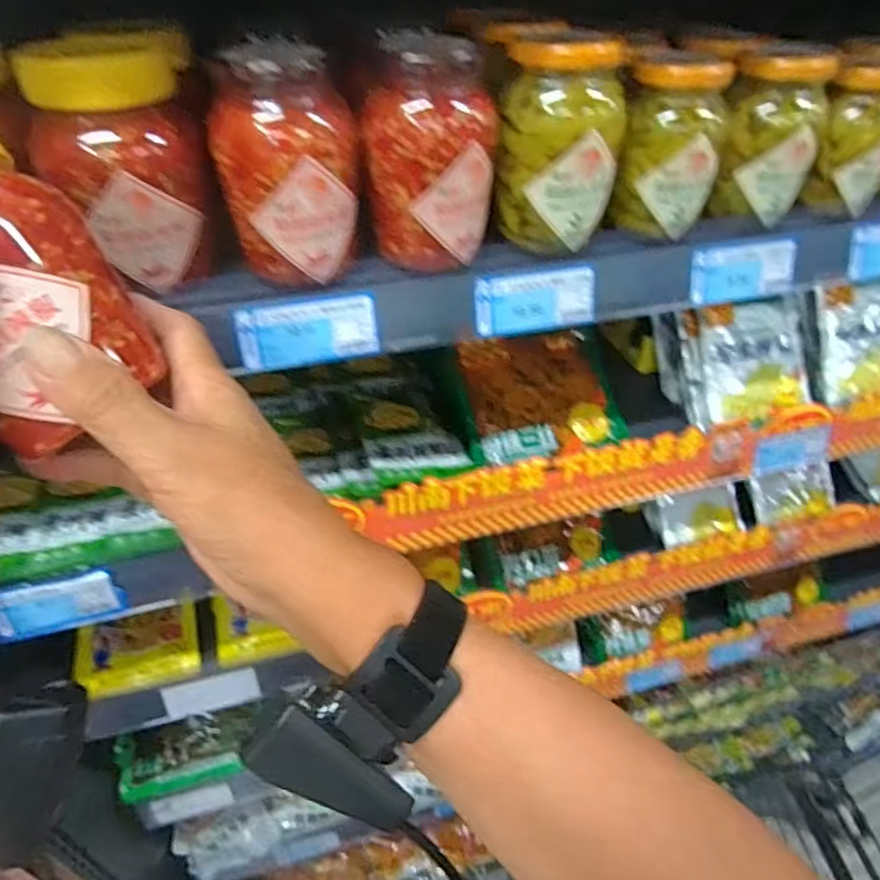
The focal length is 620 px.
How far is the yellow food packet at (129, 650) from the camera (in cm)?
61.0
